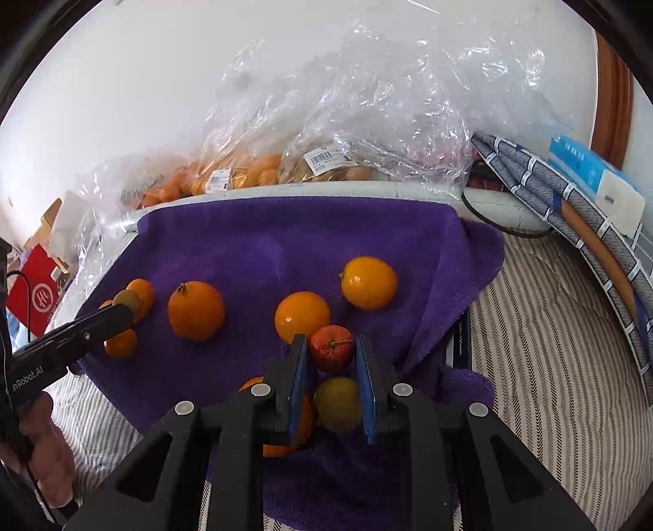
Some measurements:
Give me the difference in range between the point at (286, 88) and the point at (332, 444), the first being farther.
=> 0.164 meters.
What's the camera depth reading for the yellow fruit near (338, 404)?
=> Approximately 0.099 meters.
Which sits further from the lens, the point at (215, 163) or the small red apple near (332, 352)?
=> The point at (215, 163) is farther.
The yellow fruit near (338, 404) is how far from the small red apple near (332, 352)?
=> I get 0.024 meters.
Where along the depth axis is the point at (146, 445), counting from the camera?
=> 0.046 meters or so.
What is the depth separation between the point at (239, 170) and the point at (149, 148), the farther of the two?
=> Around 0.073 meters, I think.
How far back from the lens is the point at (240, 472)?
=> About 0.044 meters.
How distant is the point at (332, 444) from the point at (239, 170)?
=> 0.316 meters
